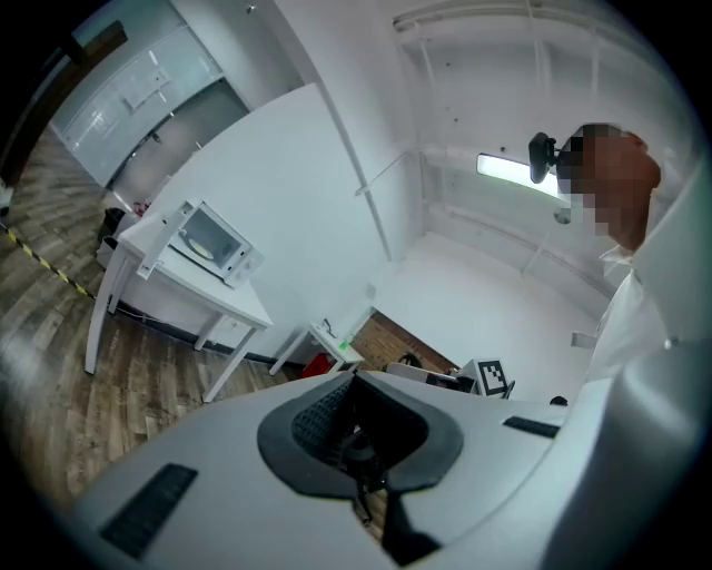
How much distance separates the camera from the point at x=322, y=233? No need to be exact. The point at x=322, y=233 sits about 151 cm away.
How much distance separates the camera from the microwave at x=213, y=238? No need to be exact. The microwave at x=213, y=238 sits about 69 cm away.
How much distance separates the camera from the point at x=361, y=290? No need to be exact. The point at x=361, y=290 sits about 243 cm away.
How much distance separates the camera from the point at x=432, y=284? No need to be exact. The point at x=432, y=284 sits about 234 cm away.
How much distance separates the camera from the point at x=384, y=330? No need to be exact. The point at x=384, y=330 sits about 245 cm away.
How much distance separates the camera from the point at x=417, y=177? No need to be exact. The point at x=417, y=177 sits about 193 cm away.
